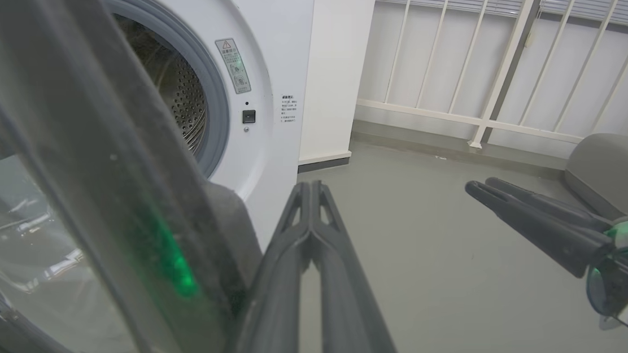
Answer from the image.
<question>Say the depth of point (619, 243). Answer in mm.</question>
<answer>approx. 152 millimeters</answer>
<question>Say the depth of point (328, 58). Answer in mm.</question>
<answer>approx. 1132 millimeters</answer>
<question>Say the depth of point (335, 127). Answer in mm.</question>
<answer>approx. 1323 millimeters</answer>
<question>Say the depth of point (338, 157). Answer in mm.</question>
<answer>approx. 1395 millimeters</answer>
